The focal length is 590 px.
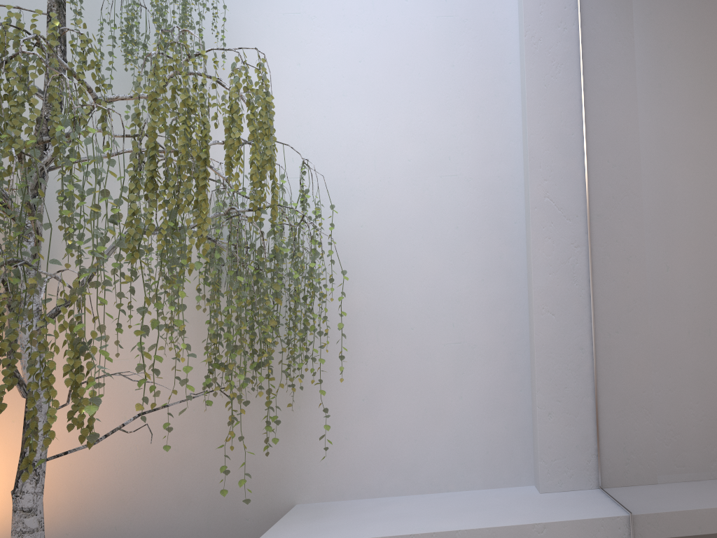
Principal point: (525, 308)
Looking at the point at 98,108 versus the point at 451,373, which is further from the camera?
the point at 451,373

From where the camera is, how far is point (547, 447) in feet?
9.28

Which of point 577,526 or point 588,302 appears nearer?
point 577,526

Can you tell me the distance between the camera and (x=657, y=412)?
202cm

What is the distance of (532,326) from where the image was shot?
293 centimetres

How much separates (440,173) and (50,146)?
1618 mm

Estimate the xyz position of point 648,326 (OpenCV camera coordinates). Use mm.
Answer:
(440, 61, 2088)

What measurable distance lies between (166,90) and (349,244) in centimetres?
128

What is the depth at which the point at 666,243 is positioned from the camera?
1.90 m

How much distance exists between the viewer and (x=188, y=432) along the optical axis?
2819 millimetres

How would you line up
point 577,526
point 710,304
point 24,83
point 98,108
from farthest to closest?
point 577,526 > point 98,108 > point 24,83 > point 710,304

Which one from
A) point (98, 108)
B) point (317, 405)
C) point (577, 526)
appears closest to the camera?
point (98, 108)

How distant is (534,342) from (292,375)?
120 centimetres

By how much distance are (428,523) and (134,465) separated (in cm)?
151

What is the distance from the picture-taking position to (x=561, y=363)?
287 centimetres

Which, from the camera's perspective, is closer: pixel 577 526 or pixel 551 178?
pixel 577 526

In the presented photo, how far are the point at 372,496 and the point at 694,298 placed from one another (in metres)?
1.96

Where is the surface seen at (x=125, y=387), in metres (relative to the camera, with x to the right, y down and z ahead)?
(-1.89, 0.38, 2.80)

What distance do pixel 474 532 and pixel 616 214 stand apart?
1384 mm

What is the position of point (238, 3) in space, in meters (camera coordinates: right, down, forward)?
(-1.50, -1.57, 3.03)

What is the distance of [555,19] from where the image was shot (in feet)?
9.95

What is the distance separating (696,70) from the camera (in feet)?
5.37

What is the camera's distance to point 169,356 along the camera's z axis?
2839 millimetres
